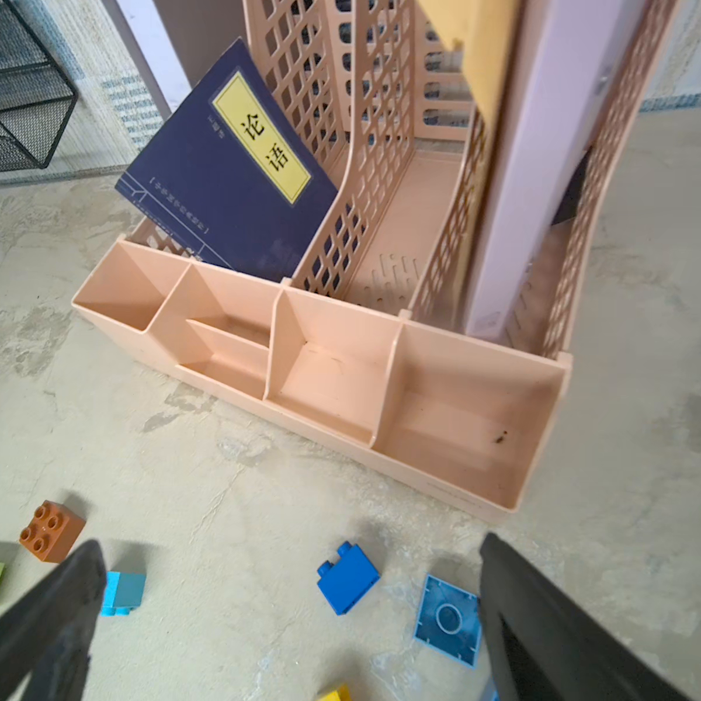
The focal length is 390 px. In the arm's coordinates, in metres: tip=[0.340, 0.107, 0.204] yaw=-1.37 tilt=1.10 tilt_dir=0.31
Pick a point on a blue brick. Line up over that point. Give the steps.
Blue brick: at (347, 576)
Spot straight below the gripper: (358, 620)
Gap right in the picture: about -0.002 m
Gap up in the picture: about 0.019 m
Picture right, in the arm's axes = (cos(yaw), sin(yaw)) = (cos(-1.37), sin(-1.37)) = (0.199, -0.980)
Picture up, in the arm's axes = (-sin(yaw), cos(yaw)) = (0.980, 0.199)
Move = gap right * picture right + gap up * picture up = -0.002 * (0.199, -0.980) + 0.019 * (0.980, 0.199) = (0.018, 0.006) m
Target = tip + move = (0.340, 0.107) + (0.018, 0.006) = (0.358, 0.113) m
Length of the move = sqrt(0.018^2 + 0.006^2) = 0.019 m
Lined up before moving (within 0.02 m)? 0.019 < 0.02, so yes
